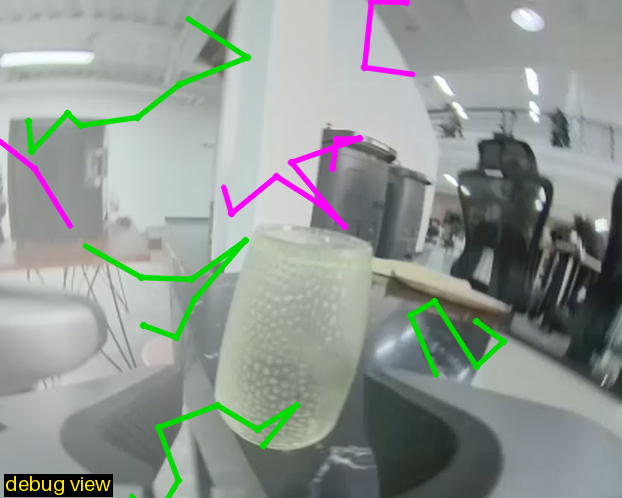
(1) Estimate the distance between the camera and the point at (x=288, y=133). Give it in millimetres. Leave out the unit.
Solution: 692
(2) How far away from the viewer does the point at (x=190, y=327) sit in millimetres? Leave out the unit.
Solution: 164
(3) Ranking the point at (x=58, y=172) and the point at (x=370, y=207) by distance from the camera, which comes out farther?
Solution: point at (x=370, y=207)
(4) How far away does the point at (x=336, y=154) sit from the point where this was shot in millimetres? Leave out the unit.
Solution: 1094
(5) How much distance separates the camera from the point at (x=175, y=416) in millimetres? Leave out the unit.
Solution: 64
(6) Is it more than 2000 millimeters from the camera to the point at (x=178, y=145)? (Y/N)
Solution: Y.
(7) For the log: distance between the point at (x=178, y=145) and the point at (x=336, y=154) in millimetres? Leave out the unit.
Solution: 3443
